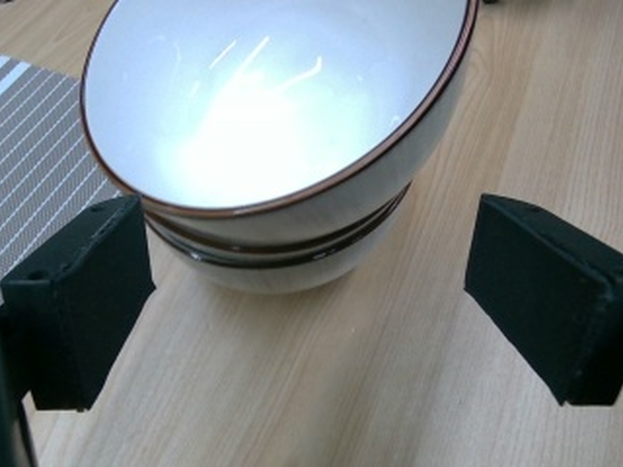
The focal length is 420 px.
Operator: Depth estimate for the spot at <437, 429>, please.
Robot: That's 16.9 cm.
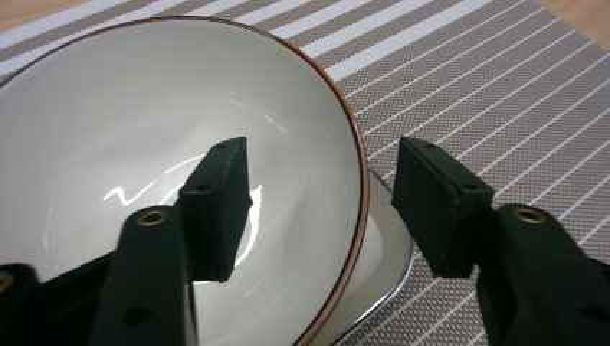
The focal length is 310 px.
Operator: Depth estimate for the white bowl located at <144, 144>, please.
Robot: That's 13.1 cm.
